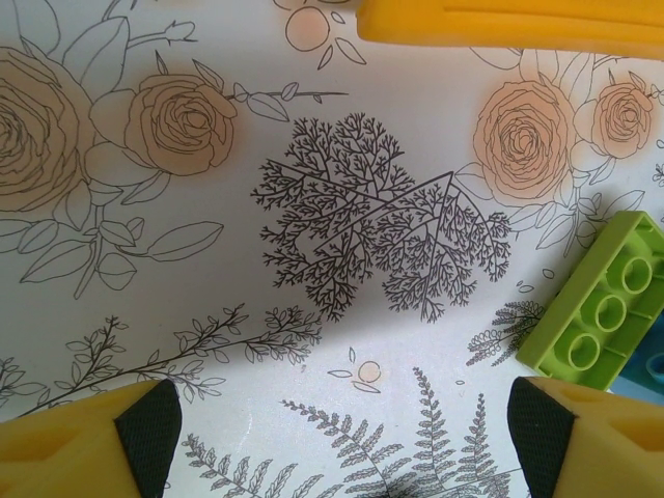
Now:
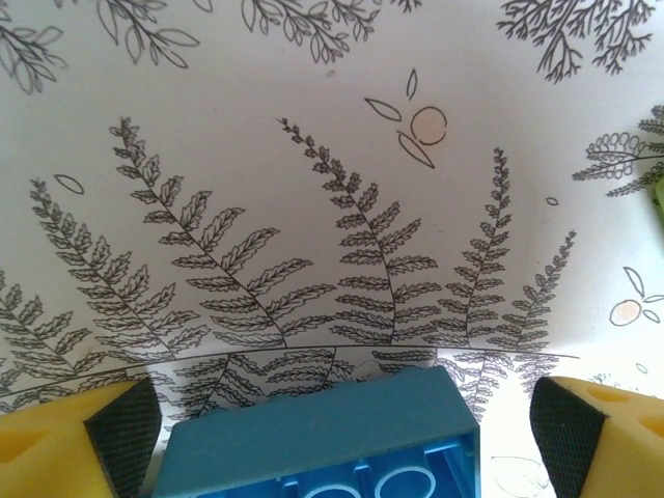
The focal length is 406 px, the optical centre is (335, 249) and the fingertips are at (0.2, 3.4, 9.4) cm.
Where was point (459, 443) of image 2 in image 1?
out of view
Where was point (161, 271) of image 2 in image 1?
out of view
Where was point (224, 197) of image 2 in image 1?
[258, 456]
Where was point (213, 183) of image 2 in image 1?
[249, 450]
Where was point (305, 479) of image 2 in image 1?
out of view
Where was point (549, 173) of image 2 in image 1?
[451, 368]
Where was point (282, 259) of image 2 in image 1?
[304, 480]
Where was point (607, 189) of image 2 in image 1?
[490, 363]
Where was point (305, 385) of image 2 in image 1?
out of view
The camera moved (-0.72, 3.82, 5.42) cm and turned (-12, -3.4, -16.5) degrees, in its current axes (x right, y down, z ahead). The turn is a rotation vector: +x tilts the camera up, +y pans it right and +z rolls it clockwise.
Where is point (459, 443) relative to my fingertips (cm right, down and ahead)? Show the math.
In image 1: out of view, so can't triangulate
Estimated depth ≈ 8.4 cm
Right of the camera = (x - centre x) * depth / focal length = (459 - 335) * 8.4 / 406 = 2.6 cm
Down from the camera = (y - centre y) * depth / focal length = (443 - 249) * 8.4 / 406 = 4.0 cm
From the fingertips = (right, down, depth) - fingertips = (2.6, 4.0, 8.4) - (0.2, 3.4, 9.4) = (2.4, 0.6, -1.0) cm
Between the fingers? maybe
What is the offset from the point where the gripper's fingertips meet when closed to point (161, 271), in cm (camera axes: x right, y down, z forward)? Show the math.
In image 1: out of view, so can't triangulate
Estimated depth ≈ 8.2 cm
Right of the camera = (x - centre x) * depth / focal length = (161 - 335) * 8.2 / 406 = -3.5 cm
Down from the camera = (y - centre y) * depth / focal length = (271 - 249) * 8.2 / 406 = 0.4 cm
From the fingertips = (right, down, depth) - fingertips = (-3.5, 0.4, 8.2) - (0.2, 3.4, 9.4) = (-3.7, -3.0, -1.2) cm
Between the fingers? no
